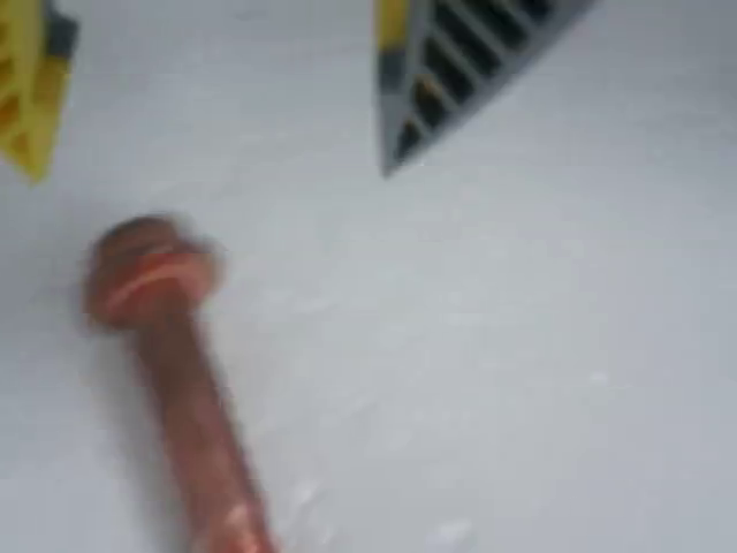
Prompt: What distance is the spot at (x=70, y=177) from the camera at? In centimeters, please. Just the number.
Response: 16.4

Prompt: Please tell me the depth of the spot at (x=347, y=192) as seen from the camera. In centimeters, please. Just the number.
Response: 16.1

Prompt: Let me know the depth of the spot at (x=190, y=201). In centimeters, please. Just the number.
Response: 16.5

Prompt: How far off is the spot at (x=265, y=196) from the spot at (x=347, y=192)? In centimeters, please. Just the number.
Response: 2.5

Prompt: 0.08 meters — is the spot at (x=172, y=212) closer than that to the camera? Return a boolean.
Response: false

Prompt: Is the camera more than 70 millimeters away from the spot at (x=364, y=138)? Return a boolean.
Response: true

